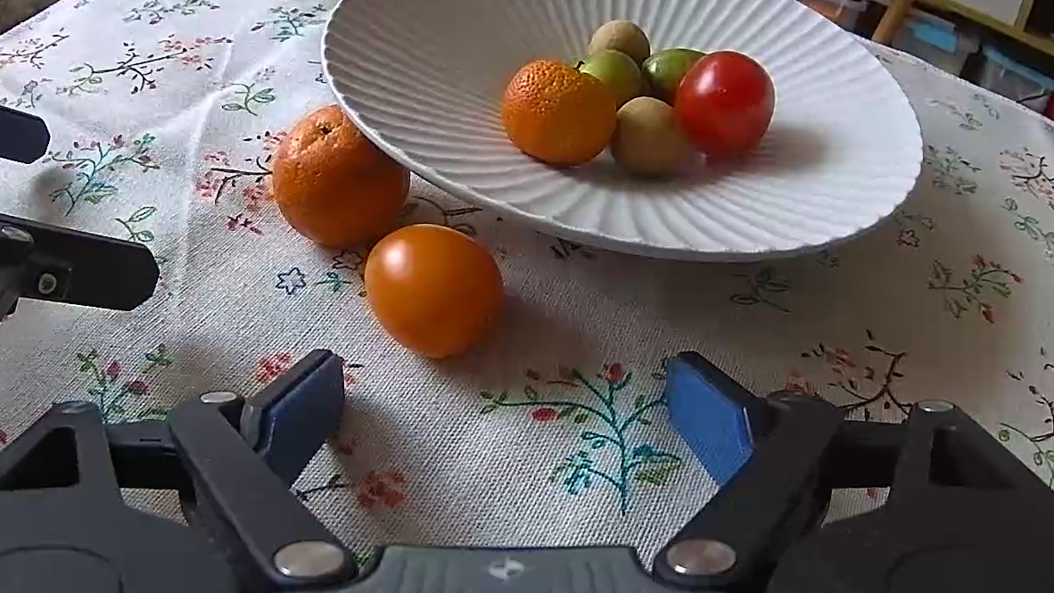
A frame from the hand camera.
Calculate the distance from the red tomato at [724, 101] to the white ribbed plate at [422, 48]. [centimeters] 10.7
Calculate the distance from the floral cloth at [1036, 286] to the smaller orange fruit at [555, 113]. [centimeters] 19.9
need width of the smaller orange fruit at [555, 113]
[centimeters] 3.5
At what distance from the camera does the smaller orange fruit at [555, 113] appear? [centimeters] 19.5
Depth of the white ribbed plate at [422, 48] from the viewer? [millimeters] 233
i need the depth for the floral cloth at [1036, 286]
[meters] 0.194
